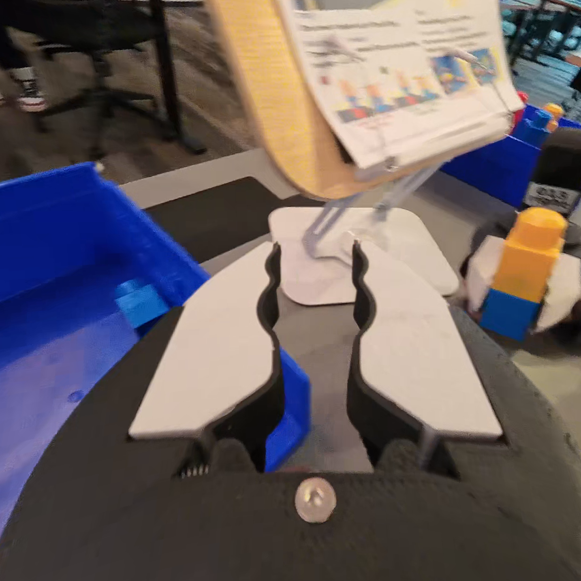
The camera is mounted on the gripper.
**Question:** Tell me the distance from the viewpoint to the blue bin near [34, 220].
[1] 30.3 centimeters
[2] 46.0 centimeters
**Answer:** 1

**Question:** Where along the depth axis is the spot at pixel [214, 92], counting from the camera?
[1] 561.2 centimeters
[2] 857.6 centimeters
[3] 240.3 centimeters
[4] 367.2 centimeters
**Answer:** 3

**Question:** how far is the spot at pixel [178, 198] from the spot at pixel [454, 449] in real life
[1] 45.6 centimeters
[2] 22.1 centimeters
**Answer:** 1

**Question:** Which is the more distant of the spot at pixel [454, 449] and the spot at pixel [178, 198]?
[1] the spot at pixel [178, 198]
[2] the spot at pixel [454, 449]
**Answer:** 1

